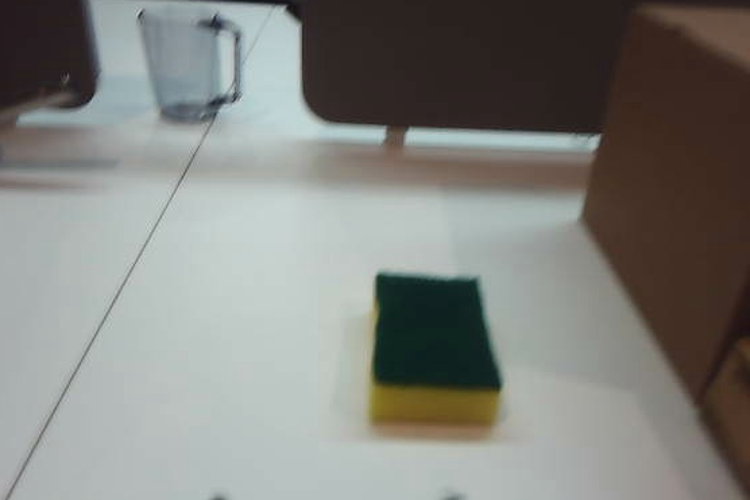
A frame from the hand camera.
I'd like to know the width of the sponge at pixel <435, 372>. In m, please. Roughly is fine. approx. 0.07 meters
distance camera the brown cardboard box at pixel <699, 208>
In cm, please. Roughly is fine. approx. 36 centimeters
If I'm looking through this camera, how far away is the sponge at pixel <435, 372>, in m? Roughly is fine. approx. 0.33 meters
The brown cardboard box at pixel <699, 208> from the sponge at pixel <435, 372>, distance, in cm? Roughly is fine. approx. 18 centimeters
